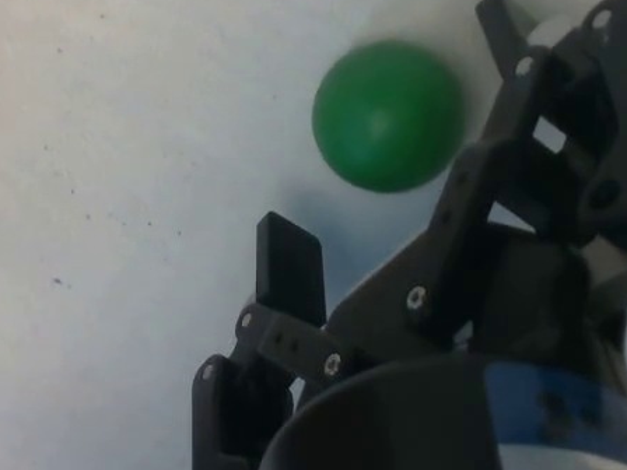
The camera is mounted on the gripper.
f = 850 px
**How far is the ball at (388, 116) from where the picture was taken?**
9.0 in

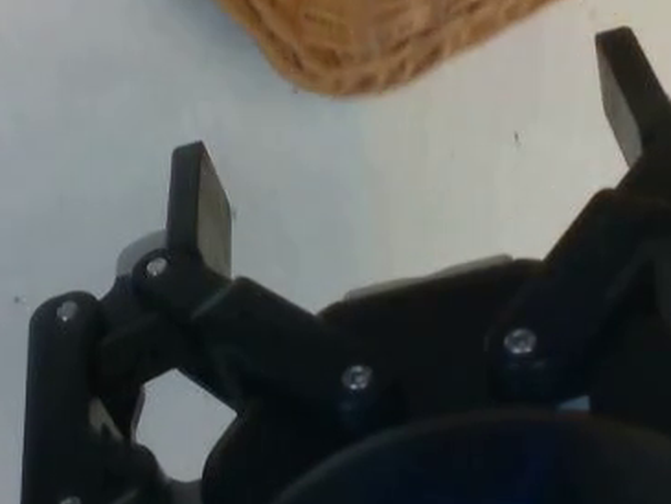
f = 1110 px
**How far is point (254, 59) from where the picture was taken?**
17.9 in

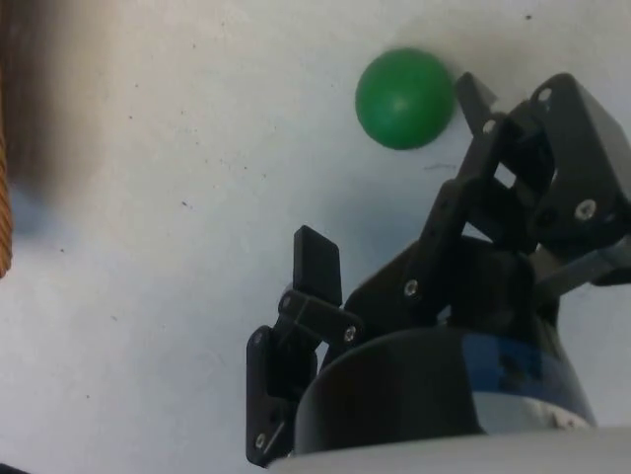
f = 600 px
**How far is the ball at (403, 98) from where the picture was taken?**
9.8 in

